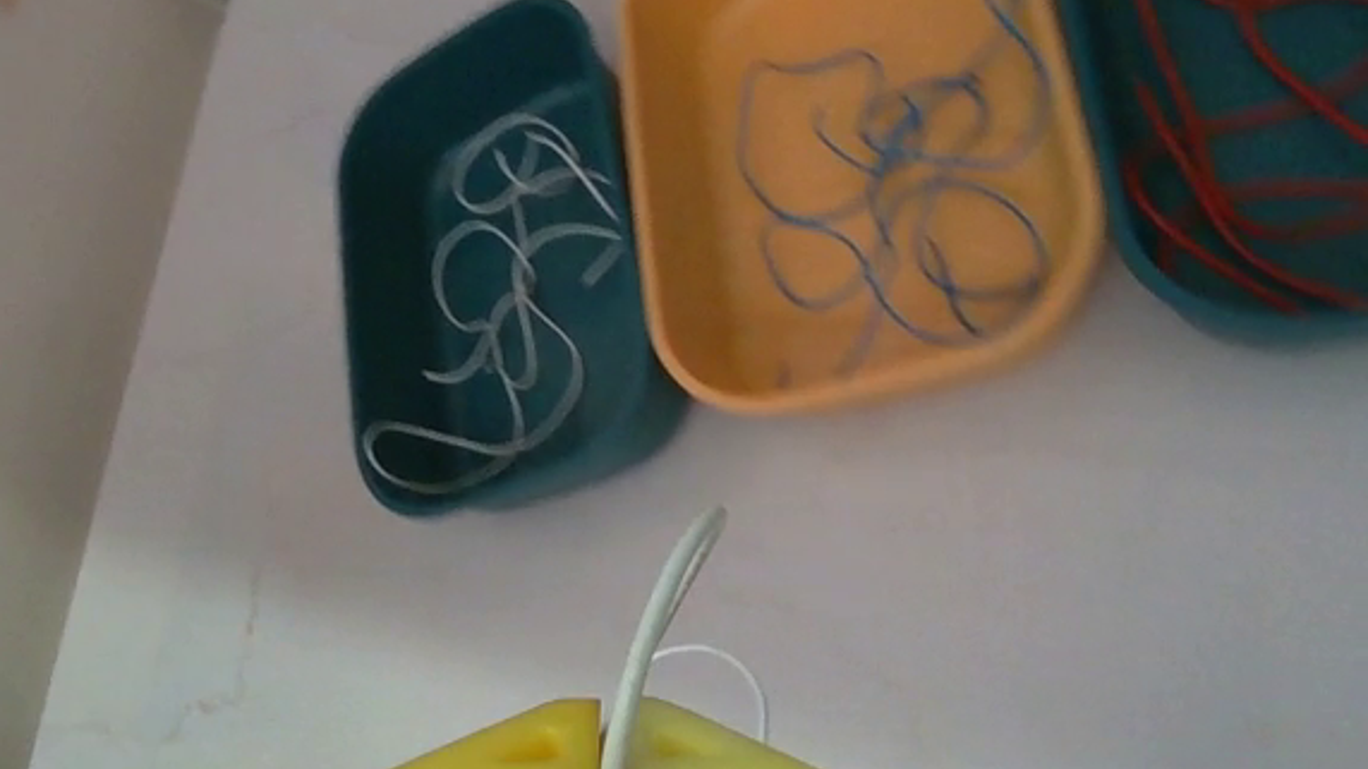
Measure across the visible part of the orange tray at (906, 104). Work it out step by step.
Real span ≈ 16.7 cm
Opposite edges: (628, 155), (1069, 75)
Apparent span = √((1069 − 628)² + (155 − 75)²) = 448 px
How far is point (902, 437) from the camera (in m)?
0.377
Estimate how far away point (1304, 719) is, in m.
0.290
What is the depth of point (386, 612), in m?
0.505
